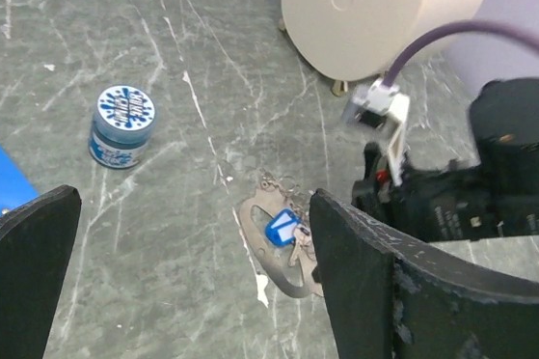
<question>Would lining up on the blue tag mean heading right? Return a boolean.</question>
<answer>true</answer>
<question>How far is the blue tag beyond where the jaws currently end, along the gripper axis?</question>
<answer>15.2 cm</answer>
